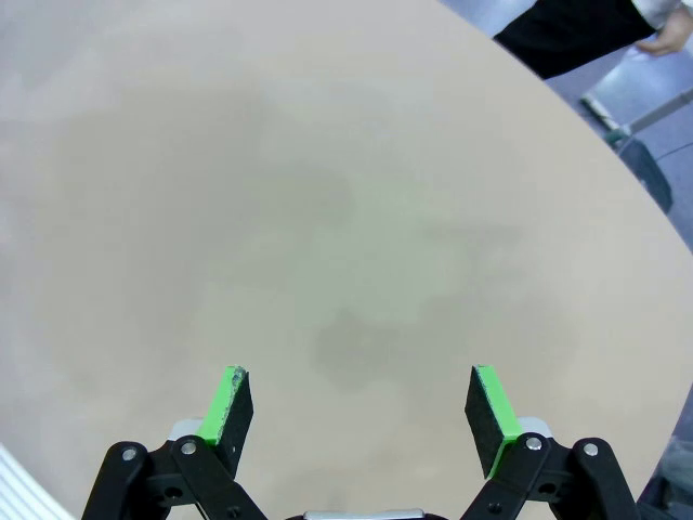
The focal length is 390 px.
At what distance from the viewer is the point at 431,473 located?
0.268m

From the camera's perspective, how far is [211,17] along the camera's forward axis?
0.286 metres

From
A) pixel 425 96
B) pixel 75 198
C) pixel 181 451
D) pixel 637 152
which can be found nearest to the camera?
pixel 181 451

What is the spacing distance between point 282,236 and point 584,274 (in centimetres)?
26.1

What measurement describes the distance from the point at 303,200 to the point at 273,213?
0.078 feet

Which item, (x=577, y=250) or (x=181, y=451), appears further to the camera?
(x=577, y=250)

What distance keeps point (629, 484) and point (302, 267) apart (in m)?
0.405

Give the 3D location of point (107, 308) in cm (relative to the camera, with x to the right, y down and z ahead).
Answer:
(-17.7, 3.1, 25.0)

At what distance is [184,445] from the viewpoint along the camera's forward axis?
9.6cm

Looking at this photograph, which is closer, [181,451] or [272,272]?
[181,451]

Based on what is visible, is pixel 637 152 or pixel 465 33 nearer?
pixel 465 33

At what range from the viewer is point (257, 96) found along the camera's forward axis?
11.13 inches

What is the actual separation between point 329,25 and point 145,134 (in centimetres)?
18.2

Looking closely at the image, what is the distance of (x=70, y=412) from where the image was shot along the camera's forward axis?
0.235 metres

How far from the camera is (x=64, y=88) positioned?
260mm

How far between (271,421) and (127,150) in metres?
0.233

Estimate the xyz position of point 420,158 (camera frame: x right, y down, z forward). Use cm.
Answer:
(5.6, -8.4, 29.5)

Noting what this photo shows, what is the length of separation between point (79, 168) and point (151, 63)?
0.107 metres

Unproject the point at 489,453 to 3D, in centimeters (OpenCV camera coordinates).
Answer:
(4.4, 5.8, 10.8)

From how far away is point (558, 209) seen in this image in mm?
310

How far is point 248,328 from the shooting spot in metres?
0.263

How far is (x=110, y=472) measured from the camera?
78 millimetres

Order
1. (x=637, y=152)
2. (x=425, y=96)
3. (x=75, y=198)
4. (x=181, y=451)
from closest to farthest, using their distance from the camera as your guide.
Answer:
(x=181, y=451), (x=75, y=198), (x=425, y=96), (x=637, y=152)
